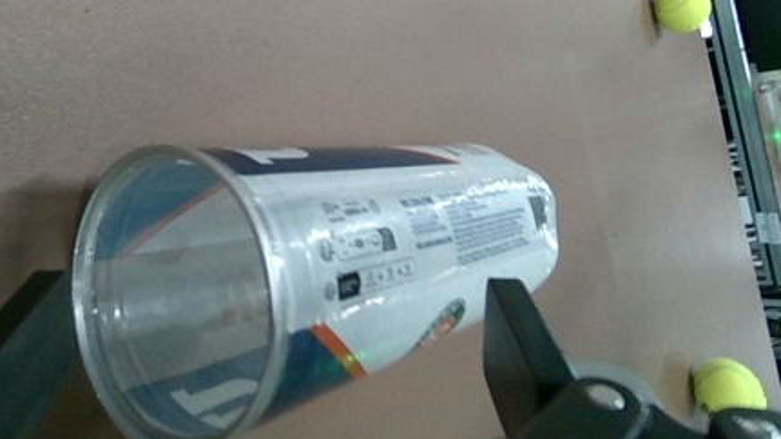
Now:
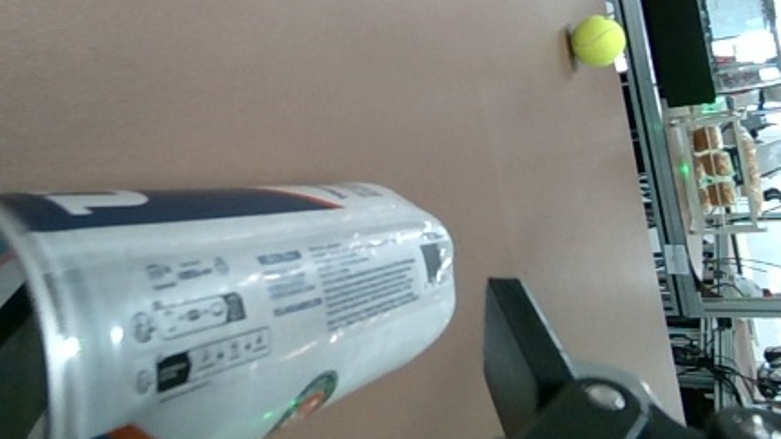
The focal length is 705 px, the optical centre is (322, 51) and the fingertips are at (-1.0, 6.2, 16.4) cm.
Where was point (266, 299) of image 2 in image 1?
[410, 234]
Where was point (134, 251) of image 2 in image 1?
[310, 192]
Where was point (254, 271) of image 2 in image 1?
[399, 211]
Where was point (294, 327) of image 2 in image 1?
[432, 259]
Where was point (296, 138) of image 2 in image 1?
[405, 105]
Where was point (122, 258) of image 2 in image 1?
[302, 197]
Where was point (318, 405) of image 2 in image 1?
[449, 329]
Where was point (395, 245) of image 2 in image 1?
[507, 196]
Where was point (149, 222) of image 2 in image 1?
[318, 170]
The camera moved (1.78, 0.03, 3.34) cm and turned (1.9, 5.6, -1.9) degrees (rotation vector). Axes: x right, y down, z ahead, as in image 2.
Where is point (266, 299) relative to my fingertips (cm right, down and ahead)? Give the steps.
In image 1: (410, 234)
Lens distortion: small
Without the rotation = (410, 234) rotated by (-1.9, -5.6, 1.9) degrees = (335, 260)
Disparity in x = 335 − 266 = 69 px
Pixels from centre = 335 − 322 = 13 px
Depth = (focal length × move right − pixels from centre × move ahead) ÷ disparity = (705 × 1.78 − 13 × 3.34) ÷ 69 = (1254.9 − 43.42) ÷ 69 = 1211.48 ÷ 69 = 17.6 cm
Right of the camera = (x − centre x) × depth ÷ focal length = (266 − 322) × 17.6 ÷ 705 = -1.4 cm
Down from the camera = (y − centre y) × depth ÷ focal length = (299 − 51) × 17.6 ÷ 705 = 6.2 cm
From the fingertips = (right, down, depth) − fingertips = (-1.4, 6.2, 17.6) − (-1.0, 6.2, 16.4) = (-0.4, 0.0, 1.2) cm
If I closed now, would that point be between the fingertips? maybe
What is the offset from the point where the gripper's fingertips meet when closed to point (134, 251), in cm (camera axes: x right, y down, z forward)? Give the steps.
In image 1: (310, 192)
Lens distortion: small
Without the rotation = (310, 192) rotated by (-1.9, -5.6, 1.9) degrees = (235, 216)
Disparity in x = 235 − 134 = 101 px
Pixels from centre = 235 − 322 = -87 px
Depth = (focal length × move right − pixels from centre × move ahead) ÷ disparity = (705 × 1.78 − (-87) × 3.34) ÷ 101 = (1254.9 − (-290.58)) ÷ 101 = 1545.48 ÷ 101 = 15.3 cm
Right of the camera = (x − centre x) × depth ÷ focal length = (134 − 322) × 15.3 ÷ 705 = -4.1 cm
Down from the camera = (y − centre y) × depth ÷ focal length = (251 − 51) × 15.3 ÷ 705 = 4.3 cm
From the fingertips = (right, down, depth) − fingertips = (-4.1, 4.3, 15.3) − (-1.0, 6.2, 16.4) = (-3.1, -1.9, -1.1) cm
If I closed now, would that point be between the fingertips? no
